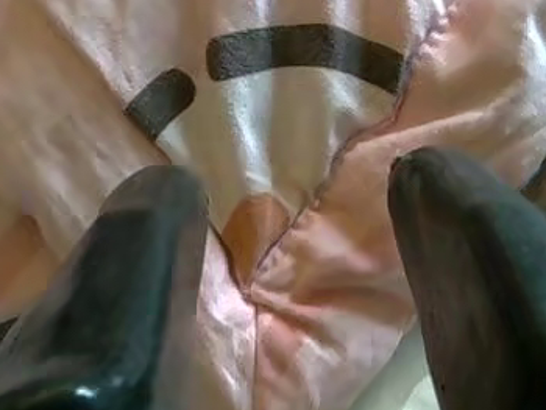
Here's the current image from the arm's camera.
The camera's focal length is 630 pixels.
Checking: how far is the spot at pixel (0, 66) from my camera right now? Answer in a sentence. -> I'd say 17.2 centimeters.
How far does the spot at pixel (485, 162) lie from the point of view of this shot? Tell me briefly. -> Maybe 16.2 centimeters.
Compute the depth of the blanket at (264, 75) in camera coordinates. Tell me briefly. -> Looks like 16.1 centimeters.
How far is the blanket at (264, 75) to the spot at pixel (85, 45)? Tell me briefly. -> Just about 4.6 centimeters.
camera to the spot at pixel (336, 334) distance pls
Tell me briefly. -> About 16.9 centimeters.
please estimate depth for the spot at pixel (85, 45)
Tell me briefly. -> Somewhere near 16.0 centimeters.
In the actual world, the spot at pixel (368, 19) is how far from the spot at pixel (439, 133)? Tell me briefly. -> Looks like 3.4 centimeters.
